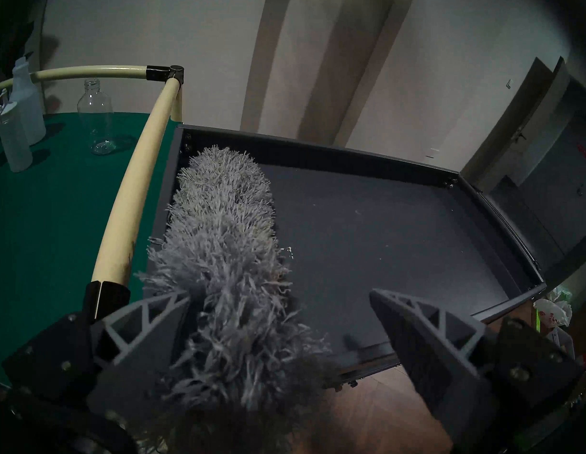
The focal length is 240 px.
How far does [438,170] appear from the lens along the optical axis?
1.793 feet

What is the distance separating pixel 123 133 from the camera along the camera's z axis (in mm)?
445

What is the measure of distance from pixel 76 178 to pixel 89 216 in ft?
0.34

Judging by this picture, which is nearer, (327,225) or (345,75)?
(327,225)

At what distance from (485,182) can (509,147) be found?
544 millimetres

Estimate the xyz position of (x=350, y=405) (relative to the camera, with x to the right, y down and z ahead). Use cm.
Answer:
(25.5, 79.6, 94.9)

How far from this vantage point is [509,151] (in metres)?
2.30

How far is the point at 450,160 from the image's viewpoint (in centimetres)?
254.9

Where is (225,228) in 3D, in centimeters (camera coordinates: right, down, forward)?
(-4.9, 0.1, 16.9)

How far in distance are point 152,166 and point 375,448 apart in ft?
4.24

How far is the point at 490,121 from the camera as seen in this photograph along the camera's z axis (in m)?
2.21

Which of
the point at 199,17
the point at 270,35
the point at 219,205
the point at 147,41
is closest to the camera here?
the point at 219,205

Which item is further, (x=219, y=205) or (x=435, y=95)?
(x=435, y=95)

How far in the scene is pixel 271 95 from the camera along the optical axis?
151.3 cm

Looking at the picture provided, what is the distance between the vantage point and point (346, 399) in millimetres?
965

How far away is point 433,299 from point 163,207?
0.39m

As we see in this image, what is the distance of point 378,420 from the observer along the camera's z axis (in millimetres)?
923

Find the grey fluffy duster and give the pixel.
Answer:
(222,212)
